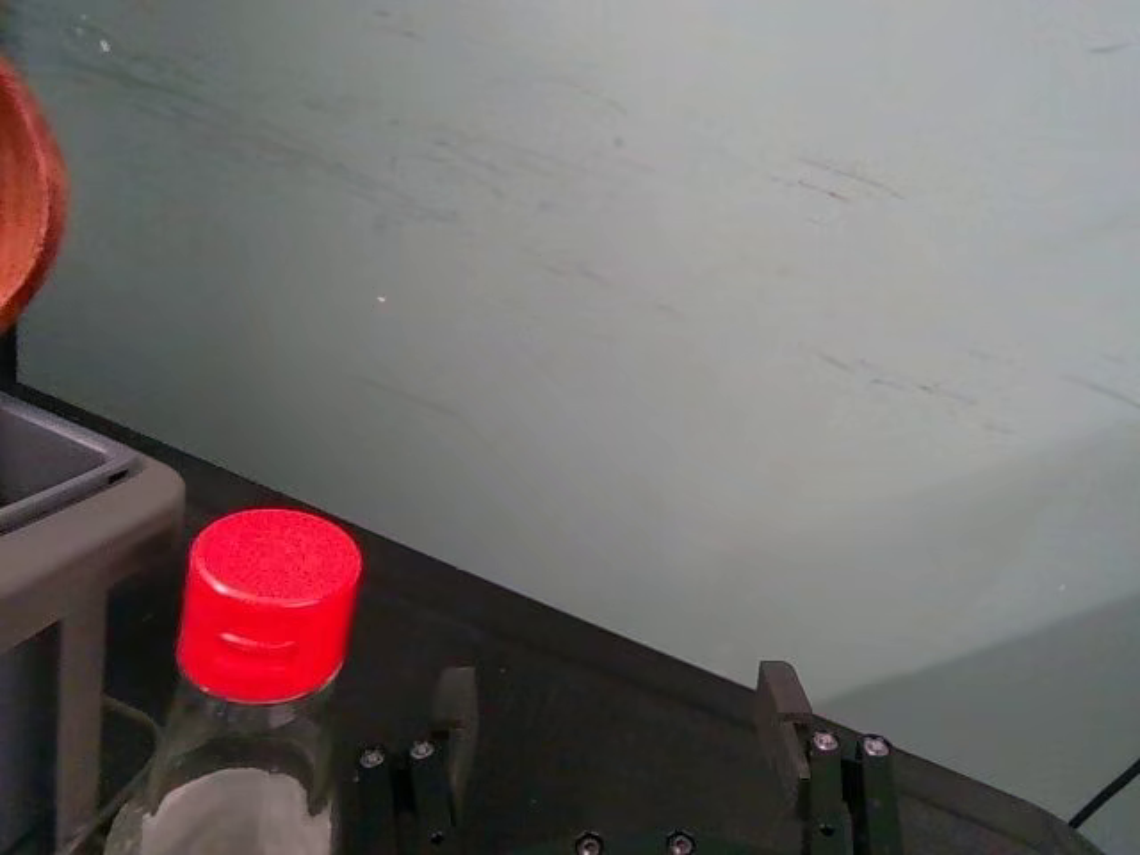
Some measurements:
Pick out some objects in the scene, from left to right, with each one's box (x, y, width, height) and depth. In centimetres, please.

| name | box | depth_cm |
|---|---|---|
| gray plastic bin | [0, 394, 183, 457] | 13.0 |
| clear bottle with red cap | [105, 509, 257, 346] | 12.8 |

